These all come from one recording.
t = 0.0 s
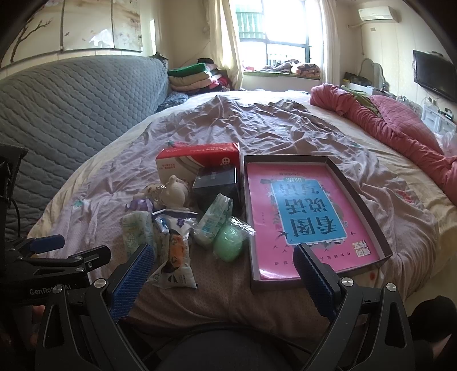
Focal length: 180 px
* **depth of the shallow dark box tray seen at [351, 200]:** 30 centimeters
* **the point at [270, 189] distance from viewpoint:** 35 centimeters
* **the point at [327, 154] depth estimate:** 46 centimeters
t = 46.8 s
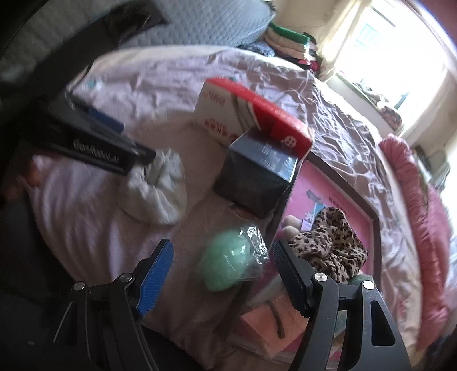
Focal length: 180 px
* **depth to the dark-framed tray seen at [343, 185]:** 28 centimeters
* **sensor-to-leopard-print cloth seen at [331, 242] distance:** 13 centimeters
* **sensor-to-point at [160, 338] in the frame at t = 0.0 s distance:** 20 centimeters
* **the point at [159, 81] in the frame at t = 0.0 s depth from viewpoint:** 132 centimeters
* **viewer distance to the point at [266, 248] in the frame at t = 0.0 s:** 24 centimeters
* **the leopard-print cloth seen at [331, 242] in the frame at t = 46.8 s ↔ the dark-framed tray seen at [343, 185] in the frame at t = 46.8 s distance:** 21 centimeters
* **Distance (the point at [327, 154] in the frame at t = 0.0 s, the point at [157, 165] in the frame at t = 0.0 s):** 48 centimeters
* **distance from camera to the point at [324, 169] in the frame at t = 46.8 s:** 29 centimeters
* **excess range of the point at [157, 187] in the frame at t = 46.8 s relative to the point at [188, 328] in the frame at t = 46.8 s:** 4 centimeters
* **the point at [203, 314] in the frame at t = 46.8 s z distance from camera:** 13 centimeters
